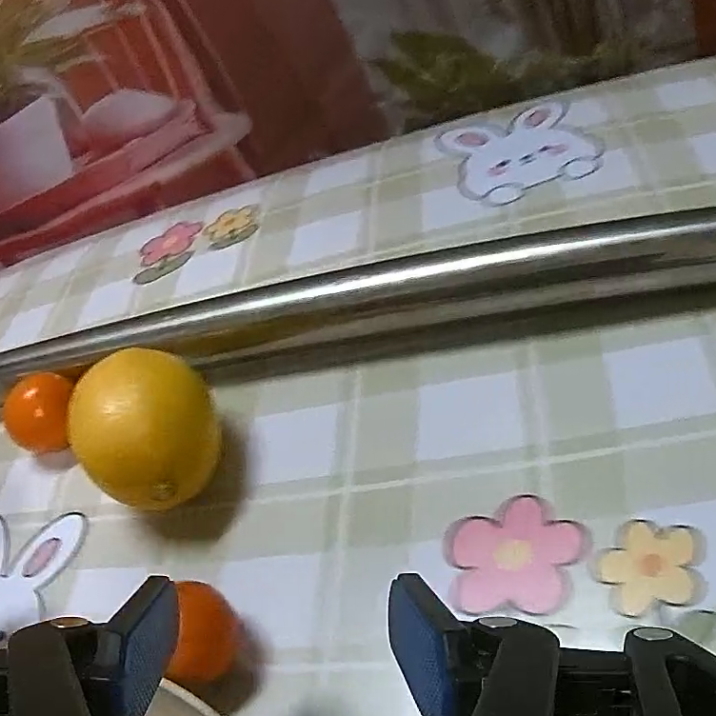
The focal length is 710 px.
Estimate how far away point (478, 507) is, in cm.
22.0
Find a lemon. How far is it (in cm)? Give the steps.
Pixel: (142, 413)
Edge pixels: (118, 353), (169, 507)
Size in the image = √((169 - 118)² + (507 - 353)²) = 162 px
Real size ≈ 6.1 cm
Distance from the camera = focal length × real size / size in the image = 710 × 6.1 / 162 = 26.7 cm
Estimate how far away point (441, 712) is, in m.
0.097
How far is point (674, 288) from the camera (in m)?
0.234
